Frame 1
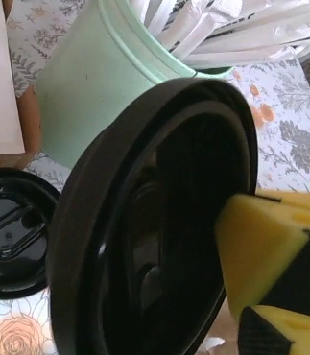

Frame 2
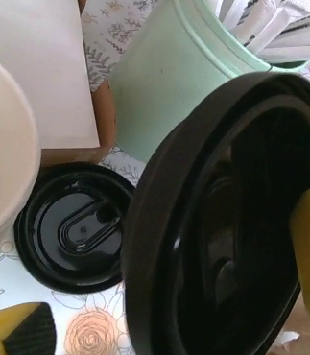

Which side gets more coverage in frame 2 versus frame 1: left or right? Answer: Left.
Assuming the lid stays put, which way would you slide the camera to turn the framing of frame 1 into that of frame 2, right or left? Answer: Left.
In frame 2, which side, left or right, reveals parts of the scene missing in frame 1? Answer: Left.
